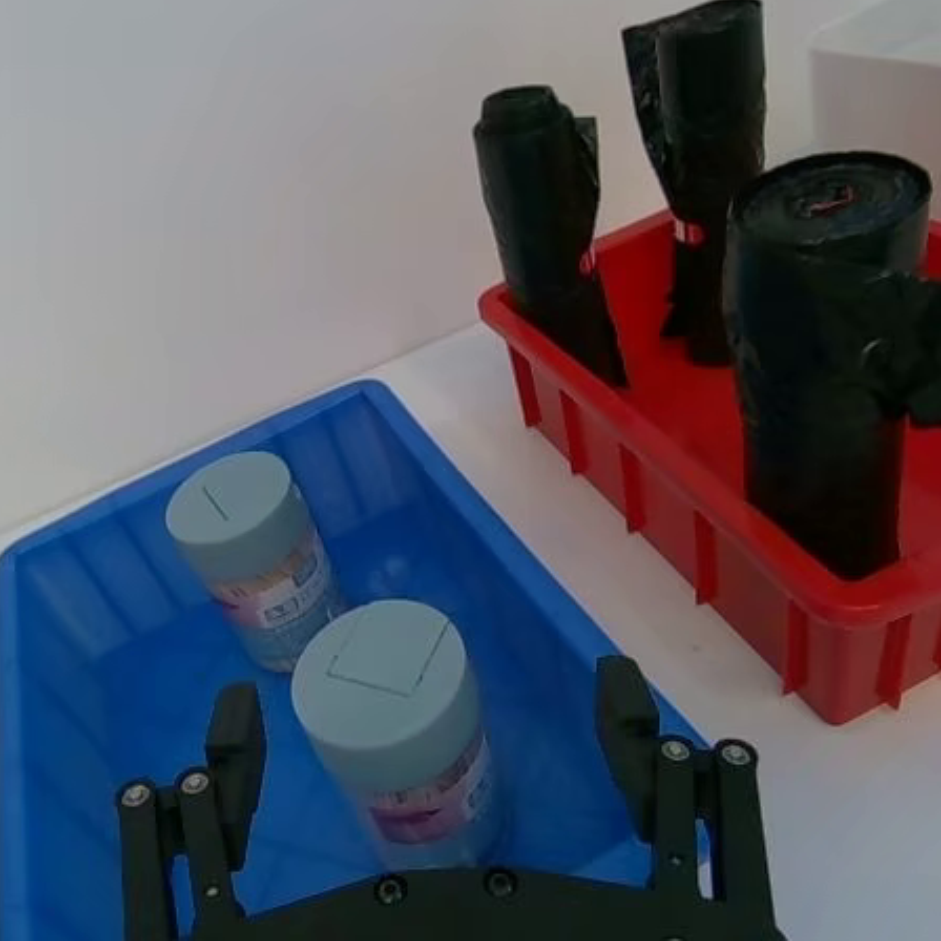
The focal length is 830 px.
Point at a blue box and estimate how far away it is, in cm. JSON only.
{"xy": [118, 652], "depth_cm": 36.4}
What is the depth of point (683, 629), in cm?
30.6
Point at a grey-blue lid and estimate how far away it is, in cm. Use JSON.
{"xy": [383, 679], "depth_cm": 21.9}
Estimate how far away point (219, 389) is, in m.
0.48
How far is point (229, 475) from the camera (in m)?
0.31
